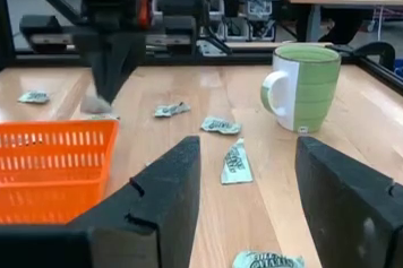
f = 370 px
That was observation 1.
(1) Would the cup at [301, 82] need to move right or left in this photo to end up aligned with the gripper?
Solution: left
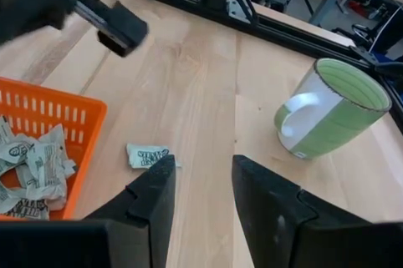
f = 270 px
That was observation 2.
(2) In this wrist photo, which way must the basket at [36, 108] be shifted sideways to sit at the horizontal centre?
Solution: right
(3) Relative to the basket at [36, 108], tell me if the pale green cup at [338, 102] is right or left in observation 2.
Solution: right
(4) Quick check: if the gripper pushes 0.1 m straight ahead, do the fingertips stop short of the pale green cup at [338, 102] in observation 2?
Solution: yes
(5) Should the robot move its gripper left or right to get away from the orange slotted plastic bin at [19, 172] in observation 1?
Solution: right
